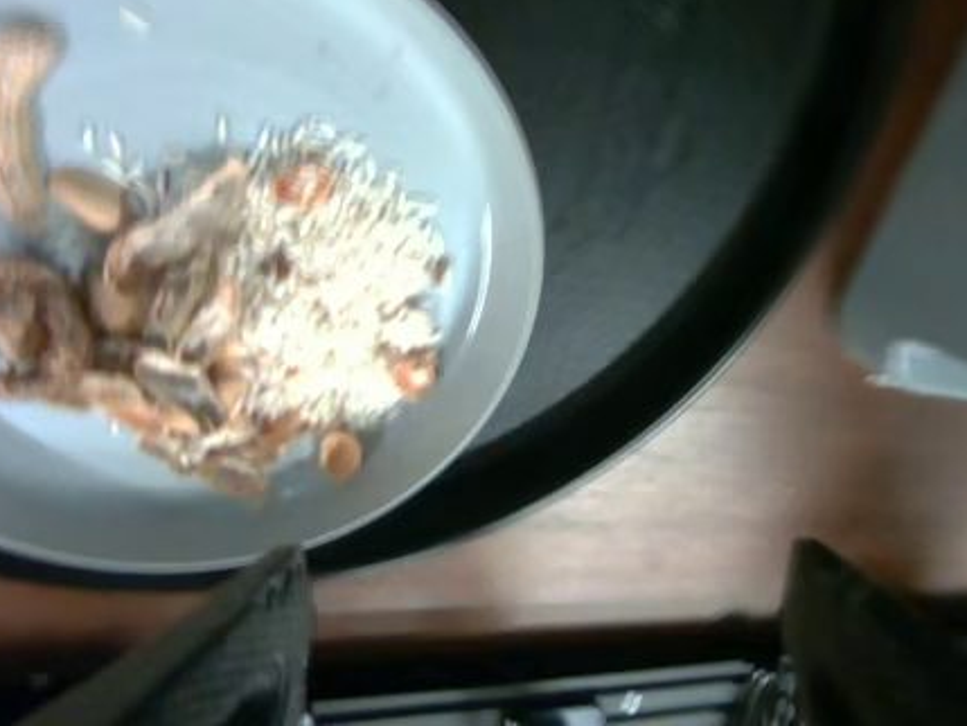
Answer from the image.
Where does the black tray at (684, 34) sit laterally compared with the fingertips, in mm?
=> 40mm to the right, approximately.
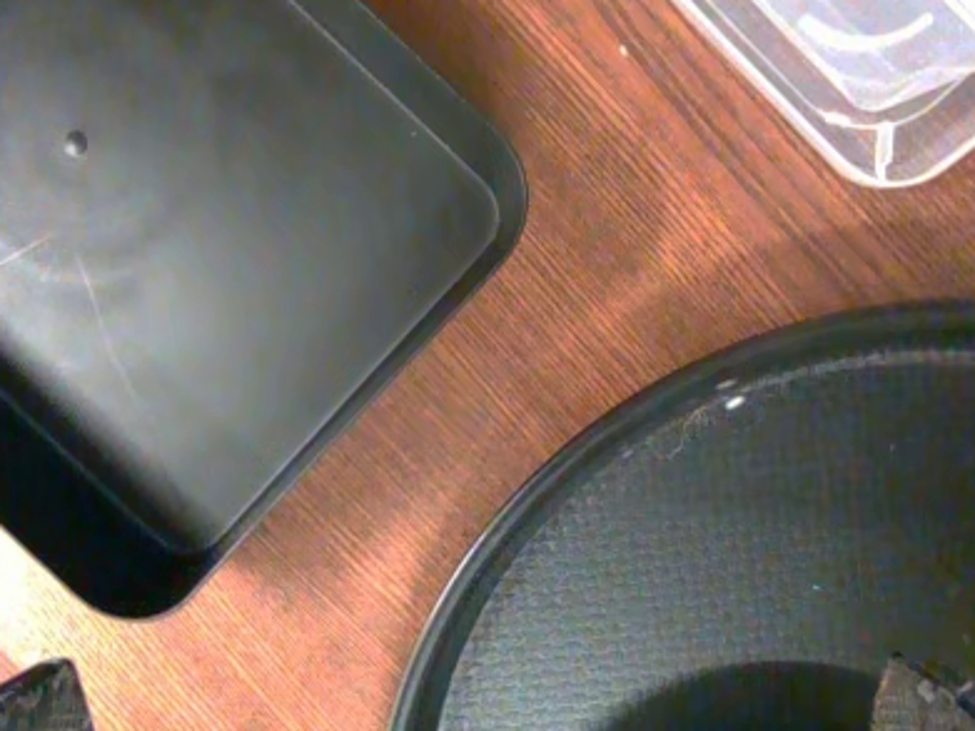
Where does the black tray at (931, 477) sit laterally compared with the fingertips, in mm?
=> 145mm to the right, approximately.
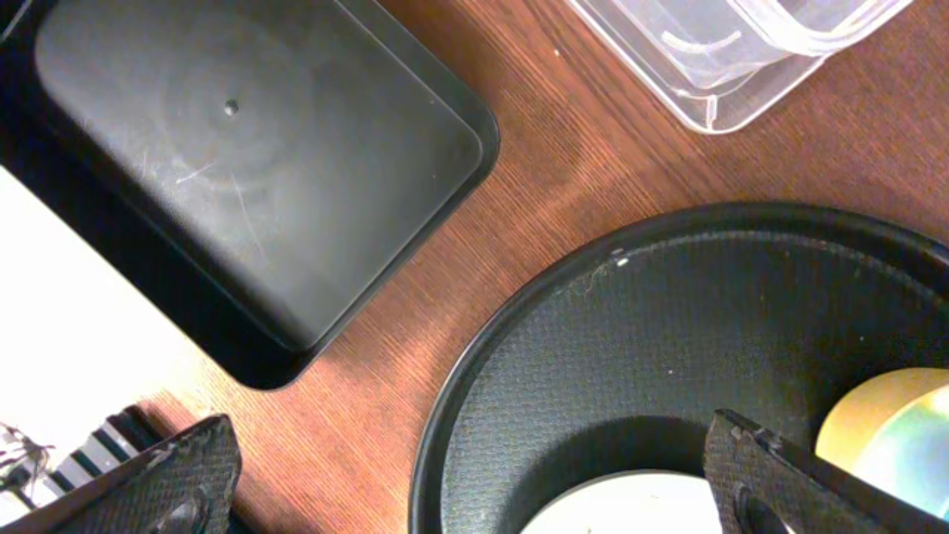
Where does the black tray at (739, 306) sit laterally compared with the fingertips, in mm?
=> 145mm to the right, approximately.
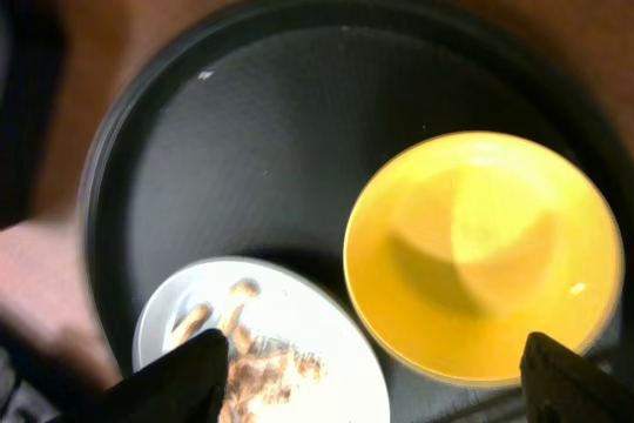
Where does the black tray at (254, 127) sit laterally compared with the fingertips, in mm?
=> 74mm to the left, approximately.
